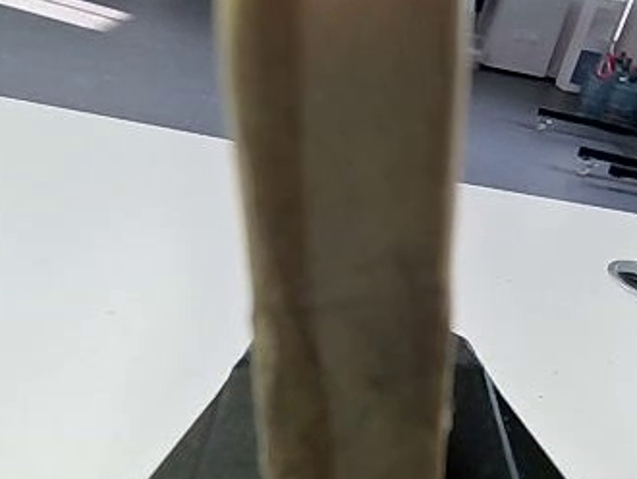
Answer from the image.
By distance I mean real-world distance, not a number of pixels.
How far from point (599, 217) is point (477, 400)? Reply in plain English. The estimated distance from point (599, 217) to point (477, 400) is 424 mm.
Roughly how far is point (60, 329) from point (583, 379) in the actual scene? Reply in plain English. The estimated distance from point (583, 379) to point (60, 329) is 221 mm.
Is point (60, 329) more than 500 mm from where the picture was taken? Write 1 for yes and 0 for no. 0
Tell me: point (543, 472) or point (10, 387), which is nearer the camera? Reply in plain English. In the comparison between point (543, 472) and point (10, 387), the closer to the camera is point (543, 472).
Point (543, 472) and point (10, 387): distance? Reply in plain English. As the crow flies, point (543, 472) to point (10, 387) is 190 mm.
